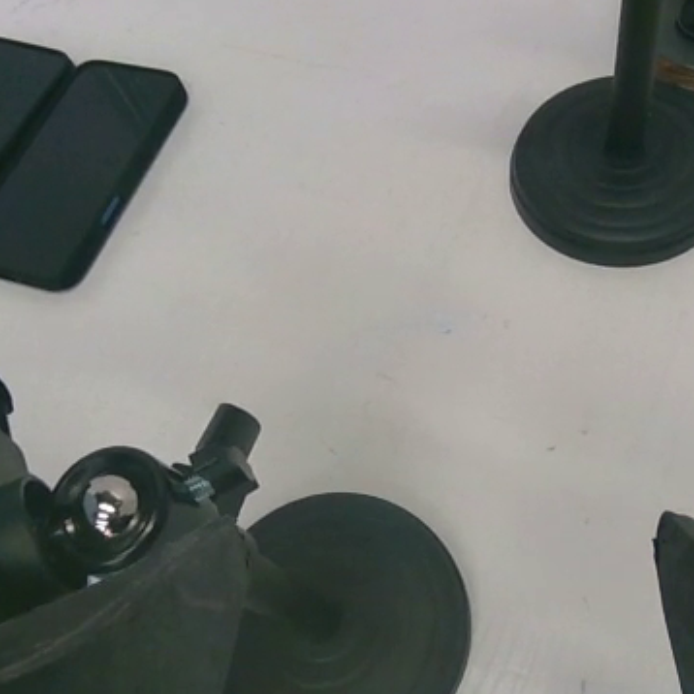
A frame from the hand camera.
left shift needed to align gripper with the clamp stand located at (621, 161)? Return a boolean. false
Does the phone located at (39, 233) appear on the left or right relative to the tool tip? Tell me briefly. Left, as far as I can tell.
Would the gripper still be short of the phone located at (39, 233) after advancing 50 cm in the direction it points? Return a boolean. false
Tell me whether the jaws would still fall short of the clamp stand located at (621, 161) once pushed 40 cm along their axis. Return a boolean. false
